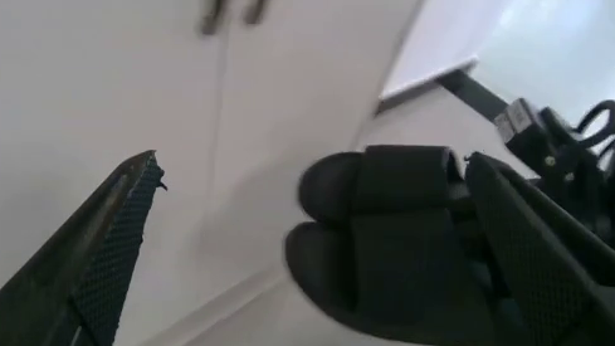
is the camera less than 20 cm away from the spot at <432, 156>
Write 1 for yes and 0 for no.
0
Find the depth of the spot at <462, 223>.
~32.1 cm
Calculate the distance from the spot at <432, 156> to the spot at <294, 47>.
~16.6 cm
